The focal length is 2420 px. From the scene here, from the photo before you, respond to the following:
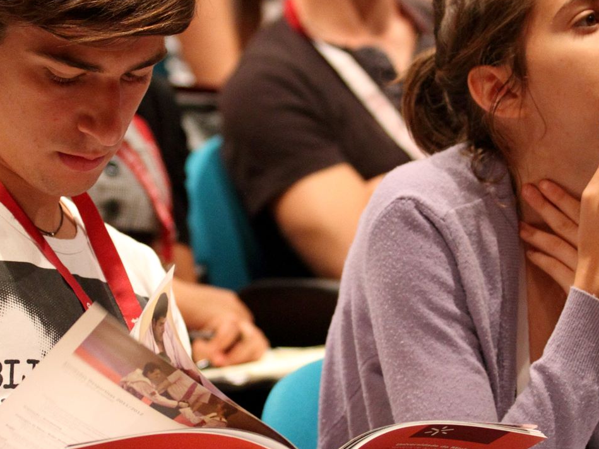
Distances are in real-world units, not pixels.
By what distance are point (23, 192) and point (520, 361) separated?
25.4 inches

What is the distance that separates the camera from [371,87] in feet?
18.0

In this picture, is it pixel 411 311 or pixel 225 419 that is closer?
pixel 225 419

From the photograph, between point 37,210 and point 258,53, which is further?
point 258,53

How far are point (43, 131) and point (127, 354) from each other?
0.54m

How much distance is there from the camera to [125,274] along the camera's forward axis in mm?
2871

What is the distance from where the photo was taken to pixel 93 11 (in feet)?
7.80

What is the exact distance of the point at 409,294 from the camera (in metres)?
2.81

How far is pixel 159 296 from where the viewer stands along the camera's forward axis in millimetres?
2280

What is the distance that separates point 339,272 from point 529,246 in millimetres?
2186

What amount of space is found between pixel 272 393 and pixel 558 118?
63 centimetres

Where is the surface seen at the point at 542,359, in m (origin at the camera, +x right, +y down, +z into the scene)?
(0.27, 0.15, 2.68)

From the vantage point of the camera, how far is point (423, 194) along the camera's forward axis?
2.91 meters

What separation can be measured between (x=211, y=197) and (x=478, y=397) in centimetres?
279

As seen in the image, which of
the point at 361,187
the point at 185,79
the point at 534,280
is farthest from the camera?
the point at 185,79

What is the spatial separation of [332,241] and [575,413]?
8.18ft

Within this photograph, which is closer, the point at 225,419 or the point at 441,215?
the point at 225,419

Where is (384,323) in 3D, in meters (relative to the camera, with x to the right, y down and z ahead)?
(0.10, 0.12, 2.82)

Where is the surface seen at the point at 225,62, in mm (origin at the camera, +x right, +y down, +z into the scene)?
(-212, -464, 6955)

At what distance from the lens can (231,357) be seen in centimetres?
452

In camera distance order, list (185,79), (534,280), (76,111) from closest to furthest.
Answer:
(76,111) → (534,280) → (185,79)

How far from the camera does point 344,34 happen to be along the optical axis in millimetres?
5800

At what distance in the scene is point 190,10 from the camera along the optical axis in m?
2.56
